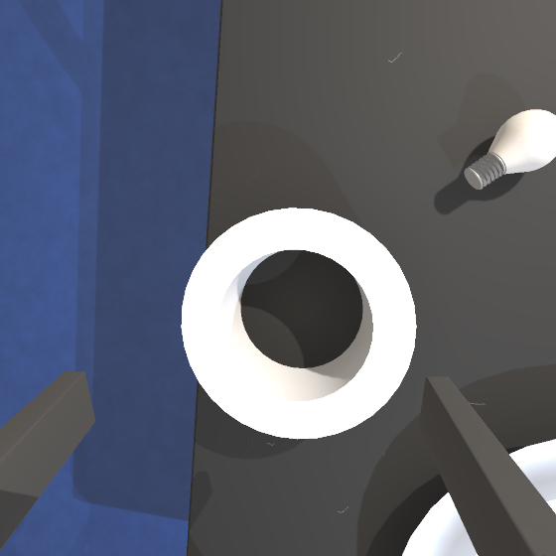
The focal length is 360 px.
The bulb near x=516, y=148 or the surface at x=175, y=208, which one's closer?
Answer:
The bulb near x=516, y=148
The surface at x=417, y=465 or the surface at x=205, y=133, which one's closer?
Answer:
The surface at x=417, y=465
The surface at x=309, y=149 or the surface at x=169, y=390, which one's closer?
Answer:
The surface at x=309, y=149
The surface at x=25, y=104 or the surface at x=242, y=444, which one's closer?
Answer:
The surface at x=242, y=444
